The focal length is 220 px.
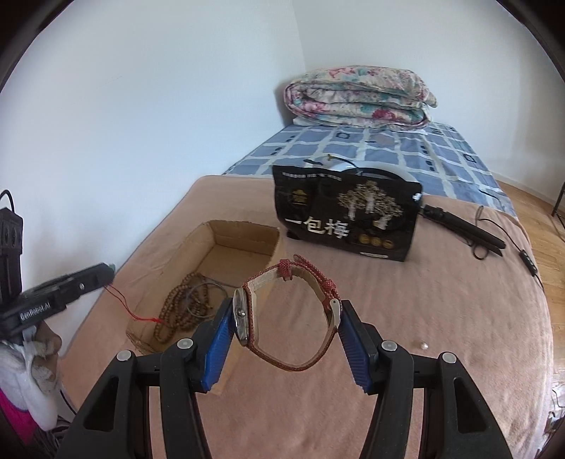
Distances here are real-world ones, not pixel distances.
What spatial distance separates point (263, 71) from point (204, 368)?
1115 mm

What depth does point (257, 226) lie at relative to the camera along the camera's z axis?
1.174ft

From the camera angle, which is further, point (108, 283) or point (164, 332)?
point (164, 332)

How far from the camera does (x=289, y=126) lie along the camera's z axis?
1.046 metres

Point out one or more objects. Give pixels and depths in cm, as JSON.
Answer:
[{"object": "folded floral quilt", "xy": [361, 96], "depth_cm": 79.3}, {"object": "red-strapped watch", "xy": [283, 317], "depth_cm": 29.9}, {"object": "single pearl", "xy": [423, 346], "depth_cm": 22.2}, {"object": "box", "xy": [243, 229], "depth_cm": 37.6}]

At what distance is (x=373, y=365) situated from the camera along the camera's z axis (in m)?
0.067

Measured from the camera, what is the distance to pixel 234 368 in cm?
25.2

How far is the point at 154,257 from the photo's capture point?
43.9cm

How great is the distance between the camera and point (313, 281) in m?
0.117

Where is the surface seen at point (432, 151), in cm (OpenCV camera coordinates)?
(59.0, -37.3, 65.7)

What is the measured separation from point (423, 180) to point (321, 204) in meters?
0.407

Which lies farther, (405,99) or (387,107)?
(387,107)

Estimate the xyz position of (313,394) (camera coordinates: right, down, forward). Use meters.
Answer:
(0.036, 0.180, 0.215)

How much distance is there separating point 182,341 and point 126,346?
1.170 feet

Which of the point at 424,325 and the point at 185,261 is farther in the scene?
the point at 185,261

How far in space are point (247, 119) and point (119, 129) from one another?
0.551 meters

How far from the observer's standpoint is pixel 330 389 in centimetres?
21.6

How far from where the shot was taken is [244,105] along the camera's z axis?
0.745 meters
